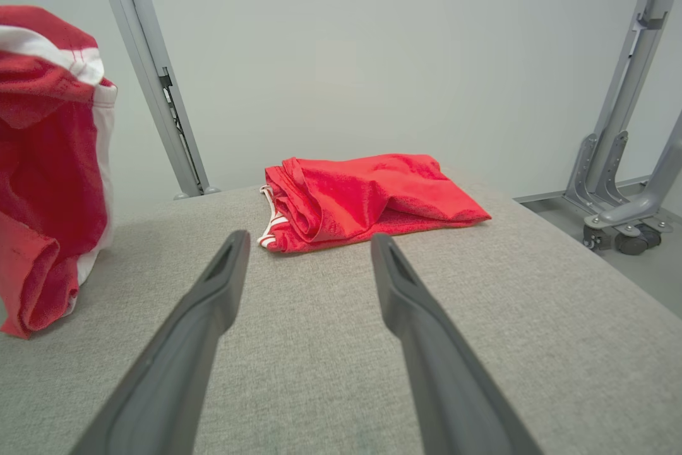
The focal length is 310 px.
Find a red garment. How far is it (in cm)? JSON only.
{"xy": [387, 193], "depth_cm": 27.6}
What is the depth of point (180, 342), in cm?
6.6
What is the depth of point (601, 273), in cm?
23.5
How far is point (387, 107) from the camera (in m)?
0.672
